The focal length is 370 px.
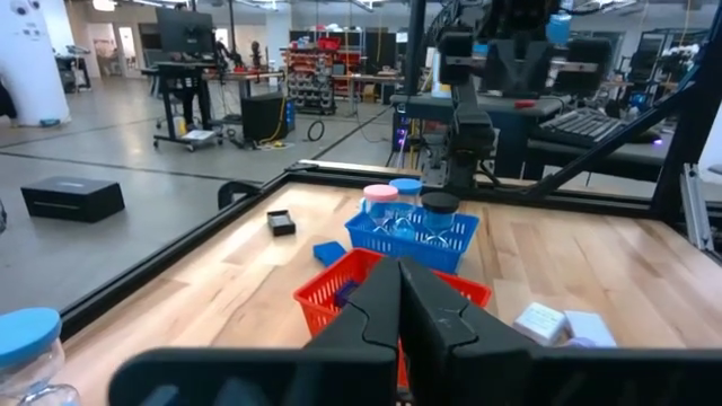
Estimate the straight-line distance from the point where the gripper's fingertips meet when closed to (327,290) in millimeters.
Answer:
269

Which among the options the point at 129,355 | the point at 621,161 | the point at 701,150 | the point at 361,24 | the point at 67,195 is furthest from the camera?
the point at 361,24

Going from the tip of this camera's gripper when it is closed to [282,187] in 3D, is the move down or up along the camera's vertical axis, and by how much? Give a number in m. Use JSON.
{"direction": "up", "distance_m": 0.057}

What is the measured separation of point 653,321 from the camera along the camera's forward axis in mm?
391

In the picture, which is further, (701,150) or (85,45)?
(85,45)

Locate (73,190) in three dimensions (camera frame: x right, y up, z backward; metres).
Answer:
(-1.967, 0.110, -2.446)

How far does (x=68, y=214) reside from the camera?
245.1cm

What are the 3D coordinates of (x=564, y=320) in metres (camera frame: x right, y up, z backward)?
(0.198, -0.113, -0.358)

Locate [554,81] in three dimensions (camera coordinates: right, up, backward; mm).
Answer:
(228, 149, -434)

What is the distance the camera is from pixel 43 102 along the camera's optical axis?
183.06 inches

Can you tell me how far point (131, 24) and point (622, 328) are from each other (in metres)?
6.380

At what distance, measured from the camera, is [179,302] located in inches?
15.66

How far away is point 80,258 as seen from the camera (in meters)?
2.006

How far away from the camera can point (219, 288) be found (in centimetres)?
42.7

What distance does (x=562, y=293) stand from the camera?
43.5 cm

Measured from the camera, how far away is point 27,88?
450.7 centimetres

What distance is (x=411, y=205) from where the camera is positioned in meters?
0.472

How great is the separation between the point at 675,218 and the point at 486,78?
46.8cm

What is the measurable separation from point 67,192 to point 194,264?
2.616 metres

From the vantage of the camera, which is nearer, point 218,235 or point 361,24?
point 218,235

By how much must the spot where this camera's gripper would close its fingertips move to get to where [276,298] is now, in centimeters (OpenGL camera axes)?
(-10.9, -8.5, -30.3)

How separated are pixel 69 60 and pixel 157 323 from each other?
6.529 meters

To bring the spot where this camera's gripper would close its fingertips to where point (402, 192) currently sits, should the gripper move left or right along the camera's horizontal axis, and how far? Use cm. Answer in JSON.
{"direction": "right", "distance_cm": 3.9}

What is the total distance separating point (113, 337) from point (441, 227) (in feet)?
1.165

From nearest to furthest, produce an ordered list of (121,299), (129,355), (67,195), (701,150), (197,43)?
(129,355), (121,299), (701,150), (67,195), (197,43)

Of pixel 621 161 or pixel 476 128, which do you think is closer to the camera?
pixel 476 128

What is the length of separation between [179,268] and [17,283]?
6.579 feet
